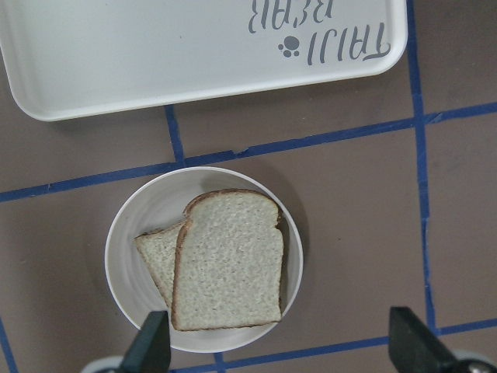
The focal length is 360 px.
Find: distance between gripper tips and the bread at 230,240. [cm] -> That's about 17.9 cm.
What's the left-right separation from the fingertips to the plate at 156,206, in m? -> Just about 0.108 m left.
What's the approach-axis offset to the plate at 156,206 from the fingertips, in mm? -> 210 mm forward.
